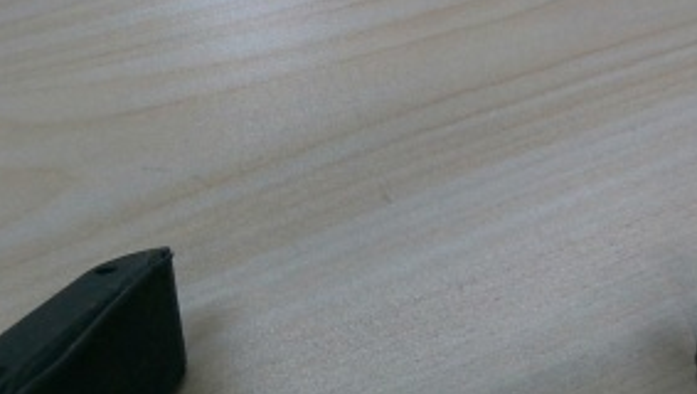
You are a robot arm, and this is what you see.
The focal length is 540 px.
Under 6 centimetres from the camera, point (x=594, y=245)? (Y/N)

N.

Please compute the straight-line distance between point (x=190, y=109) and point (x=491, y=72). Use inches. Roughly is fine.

3 inches.

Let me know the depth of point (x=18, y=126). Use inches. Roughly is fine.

6 inches.

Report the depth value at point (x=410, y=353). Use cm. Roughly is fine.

11 centimetres.

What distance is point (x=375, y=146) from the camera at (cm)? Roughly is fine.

14 centimetres.

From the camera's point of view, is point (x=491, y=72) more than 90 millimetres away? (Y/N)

Y.

